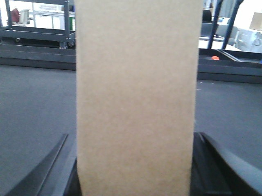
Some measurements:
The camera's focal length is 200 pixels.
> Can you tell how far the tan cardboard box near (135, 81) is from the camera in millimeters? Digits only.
86
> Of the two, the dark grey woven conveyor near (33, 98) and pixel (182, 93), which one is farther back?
dark grey woven conveyor near (33, 98)
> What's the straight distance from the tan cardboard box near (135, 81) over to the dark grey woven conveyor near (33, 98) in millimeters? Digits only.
744
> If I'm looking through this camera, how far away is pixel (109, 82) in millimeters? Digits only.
86
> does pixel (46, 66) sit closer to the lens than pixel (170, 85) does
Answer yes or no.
no
